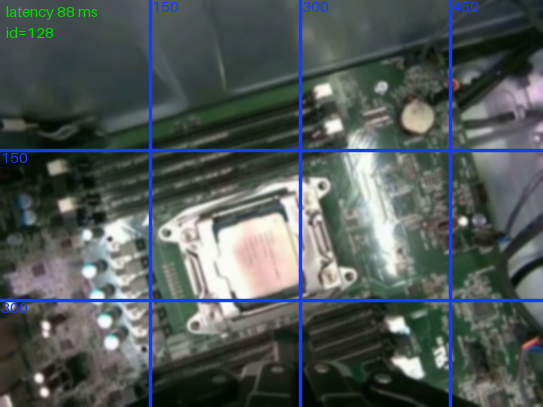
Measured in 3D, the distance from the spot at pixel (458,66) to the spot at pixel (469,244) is 11.8cm.
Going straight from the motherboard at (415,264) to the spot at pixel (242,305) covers 10.6cm.
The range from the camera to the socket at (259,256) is 19.8cm.
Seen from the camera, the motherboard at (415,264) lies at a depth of 21.3cm.
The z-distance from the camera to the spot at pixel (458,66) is 23.4cm.
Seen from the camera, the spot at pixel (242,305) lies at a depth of 20.2cm.
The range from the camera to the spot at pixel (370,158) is 21.2cm.
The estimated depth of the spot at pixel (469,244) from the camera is 21.6cm.
